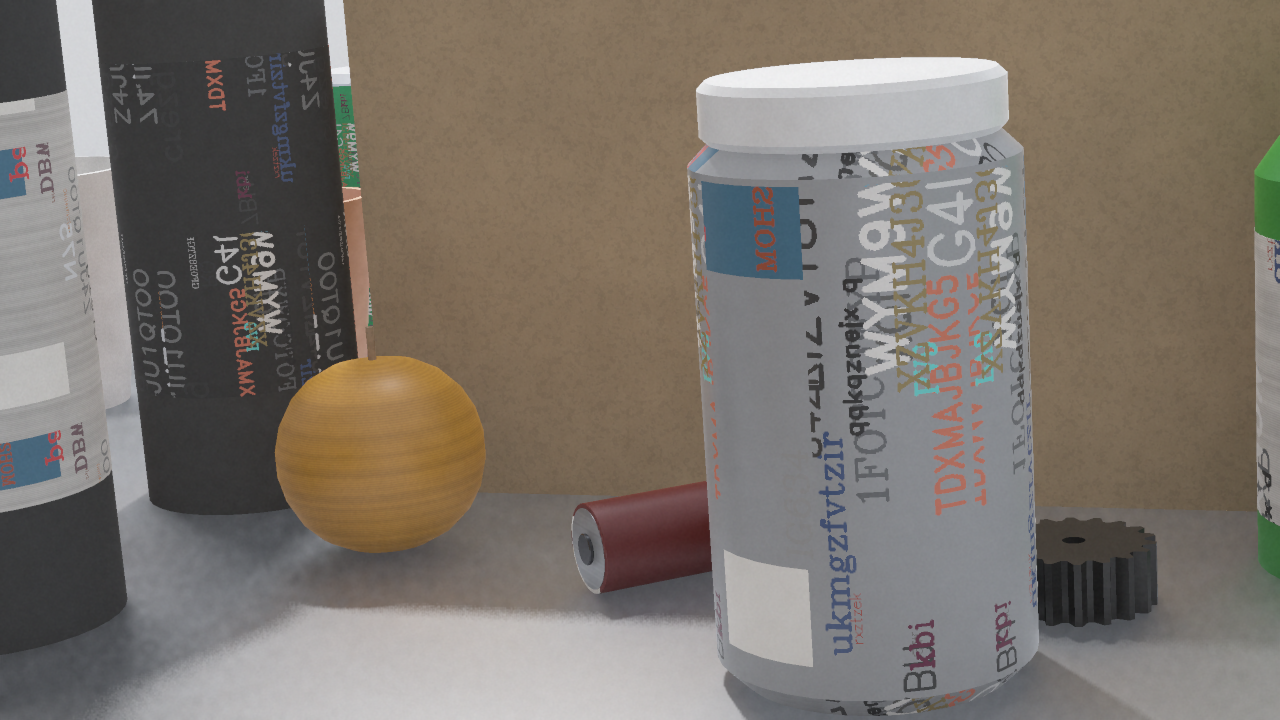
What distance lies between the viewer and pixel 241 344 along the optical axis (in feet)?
2.406

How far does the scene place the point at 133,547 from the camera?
0.714 m

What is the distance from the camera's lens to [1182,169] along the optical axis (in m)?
0.656

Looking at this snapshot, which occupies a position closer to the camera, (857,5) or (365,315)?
(857,5)

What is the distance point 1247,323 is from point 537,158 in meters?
0.226

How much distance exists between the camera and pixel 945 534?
20.33 inches

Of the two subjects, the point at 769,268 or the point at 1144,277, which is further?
the point at 1144,277

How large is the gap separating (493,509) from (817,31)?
0.612 ft

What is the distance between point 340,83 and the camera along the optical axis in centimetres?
99.6

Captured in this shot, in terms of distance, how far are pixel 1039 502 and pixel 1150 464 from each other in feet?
0.119

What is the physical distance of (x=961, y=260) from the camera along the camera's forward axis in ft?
1.661

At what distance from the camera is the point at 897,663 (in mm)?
520

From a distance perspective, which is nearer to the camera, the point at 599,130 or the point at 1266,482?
the point at 1266,482

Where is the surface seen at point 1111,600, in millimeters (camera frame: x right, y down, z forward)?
(123, 63, 584)

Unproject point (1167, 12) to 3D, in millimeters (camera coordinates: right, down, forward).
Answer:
(152, -100, 648)

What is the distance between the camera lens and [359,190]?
90.5 cm

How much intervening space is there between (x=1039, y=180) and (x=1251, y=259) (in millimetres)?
66
